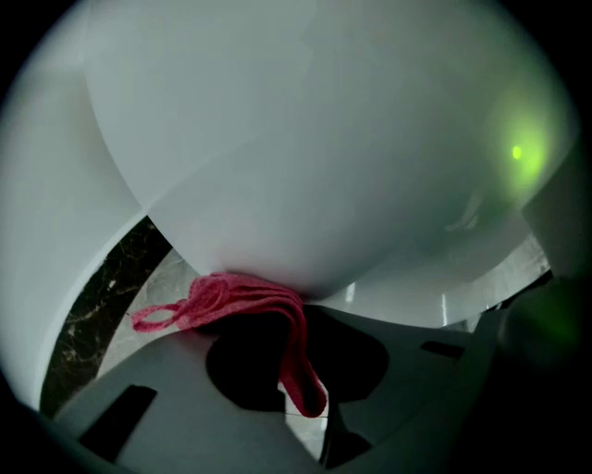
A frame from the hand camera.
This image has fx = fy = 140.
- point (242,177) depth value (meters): 0.07
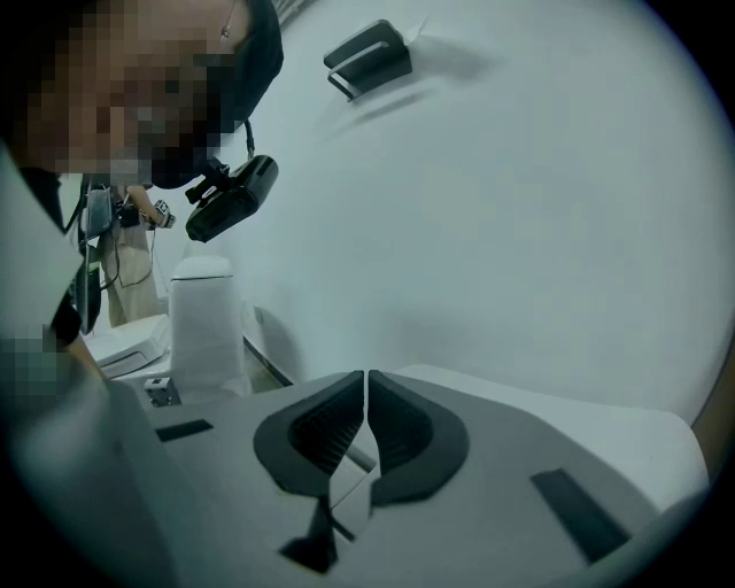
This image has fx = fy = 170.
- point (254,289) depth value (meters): 0.72
